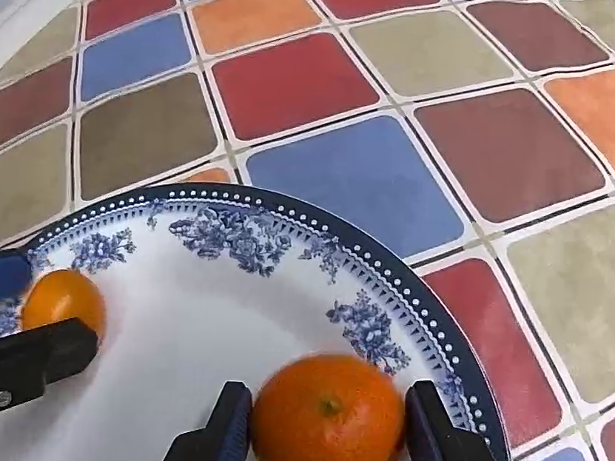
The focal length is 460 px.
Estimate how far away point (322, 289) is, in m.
0.146
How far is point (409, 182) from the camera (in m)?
0.176
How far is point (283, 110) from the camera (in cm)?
19.8
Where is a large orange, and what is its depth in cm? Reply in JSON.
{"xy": [328, 428], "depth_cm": 10.3}
